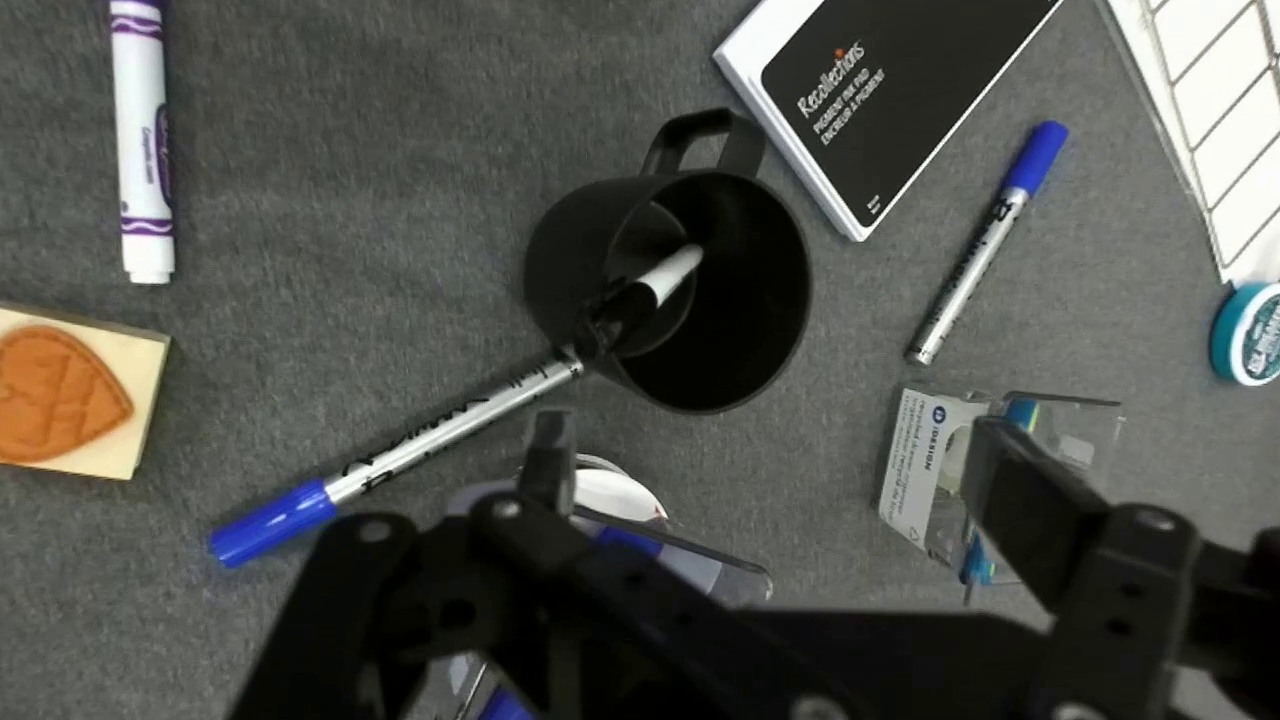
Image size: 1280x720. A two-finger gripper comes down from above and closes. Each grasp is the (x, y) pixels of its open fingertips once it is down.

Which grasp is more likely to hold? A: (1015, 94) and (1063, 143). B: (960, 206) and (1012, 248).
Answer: B

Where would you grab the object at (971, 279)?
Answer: [[967, 192], [987, 295]]

